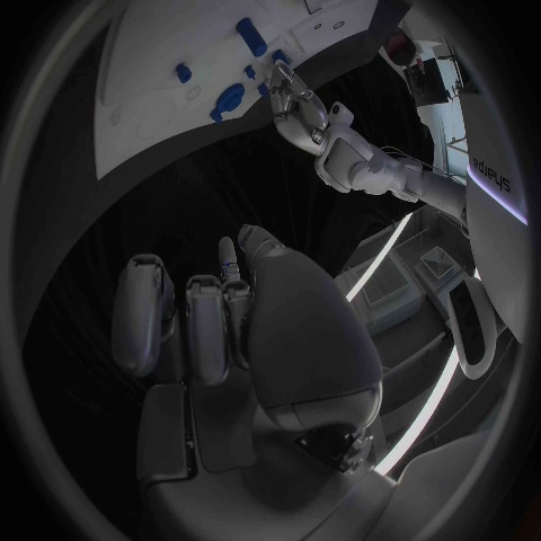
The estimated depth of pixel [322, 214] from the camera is 1.05 m.
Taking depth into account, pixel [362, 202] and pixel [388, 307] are 1.69 m apart.
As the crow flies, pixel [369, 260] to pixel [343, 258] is 1.56 m.
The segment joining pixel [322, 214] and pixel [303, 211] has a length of 0.16 m.
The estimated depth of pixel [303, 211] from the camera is 1.01 m.
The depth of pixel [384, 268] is 2.21 m.
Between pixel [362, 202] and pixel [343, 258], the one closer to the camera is pixel [362, 202].
